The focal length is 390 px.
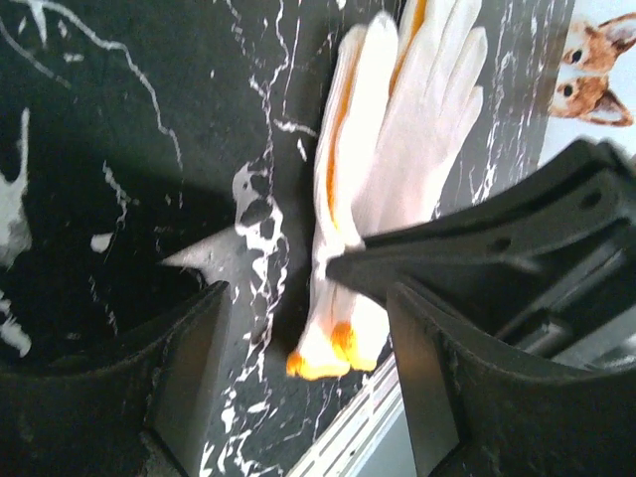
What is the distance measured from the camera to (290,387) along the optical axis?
0.722 feet

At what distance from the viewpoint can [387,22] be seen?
0.172 m

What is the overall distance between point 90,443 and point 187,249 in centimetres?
8.4

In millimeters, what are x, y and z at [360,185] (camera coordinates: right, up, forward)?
(24, 27, 189)

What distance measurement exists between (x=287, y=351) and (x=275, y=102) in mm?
125

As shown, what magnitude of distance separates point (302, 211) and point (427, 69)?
0.108 m

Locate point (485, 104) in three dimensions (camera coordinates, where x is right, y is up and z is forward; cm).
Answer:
(15.4, 12.1, 34.0)

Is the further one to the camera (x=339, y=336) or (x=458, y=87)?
(x=458, y=87)

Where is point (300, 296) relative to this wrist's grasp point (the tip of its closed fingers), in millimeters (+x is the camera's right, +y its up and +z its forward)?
(-4, -10, 53)

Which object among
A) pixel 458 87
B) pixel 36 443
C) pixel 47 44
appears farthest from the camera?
pixel 458 87

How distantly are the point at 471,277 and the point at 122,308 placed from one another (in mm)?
135

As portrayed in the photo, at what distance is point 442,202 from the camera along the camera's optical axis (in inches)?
12.71

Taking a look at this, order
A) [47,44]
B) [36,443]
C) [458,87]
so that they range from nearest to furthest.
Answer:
[36,443] → [47,44] → [458,87]

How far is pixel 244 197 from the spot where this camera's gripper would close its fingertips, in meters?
0.044

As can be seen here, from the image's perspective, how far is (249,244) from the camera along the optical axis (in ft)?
0.535

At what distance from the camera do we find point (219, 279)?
0.155 meters

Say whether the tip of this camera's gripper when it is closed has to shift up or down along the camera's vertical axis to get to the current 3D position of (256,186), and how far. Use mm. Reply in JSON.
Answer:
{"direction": "up", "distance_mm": 41}

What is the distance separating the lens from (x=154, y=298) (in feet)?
0.442

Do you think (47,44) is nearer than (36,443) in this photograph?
No

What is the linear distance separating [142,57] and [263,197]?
2.70 inches

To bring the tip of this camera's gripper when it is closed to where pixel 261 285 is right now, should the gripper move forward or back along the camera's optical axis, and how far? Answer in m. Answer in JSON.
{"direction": "forward", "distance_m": 0.027}

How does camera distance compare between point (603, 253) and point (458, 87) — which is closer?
point (603, 253)

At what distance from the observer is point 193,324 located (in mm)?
105

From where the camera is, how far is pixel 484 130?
0.355 m

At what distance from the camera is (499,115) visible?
1.238 ft

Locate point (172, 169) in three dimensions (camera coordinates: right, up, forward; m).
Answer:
(-0.045, 0.024, 0.126)

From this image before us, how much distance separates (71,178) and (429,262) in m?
0.134
